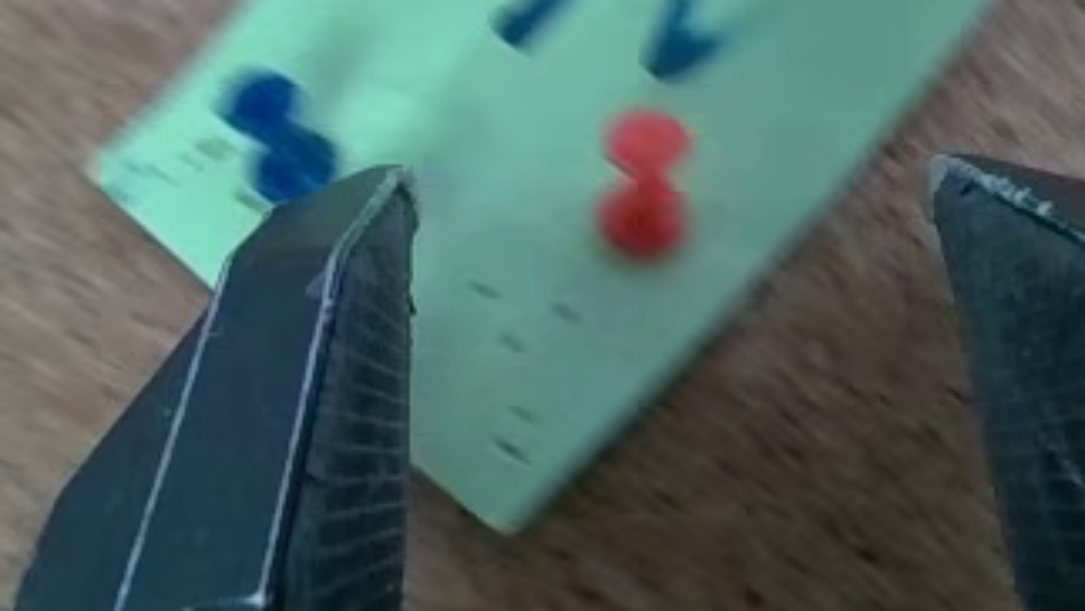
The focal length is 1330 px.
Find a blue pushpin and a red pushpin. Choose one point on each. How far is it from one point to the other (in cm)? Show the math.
Blue pushpin: pixel (273, 125), depth ≈ 11.4 cm
Red pushpin: pixel (636, 182), depth ≈ 10.9 cm
Difference in the image plane ≈ 3.1 cm
Depth difference = 11.4 - 10.9 = 0.5 cm
Total distance = √(difference in the image plane² + depth difference²) = √(3.1² + 0.5²) = 3.1 cm
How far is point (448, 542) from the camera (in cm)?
9.8
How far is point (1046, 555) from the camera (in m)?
0.085
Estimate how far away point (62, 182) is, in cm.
11.4
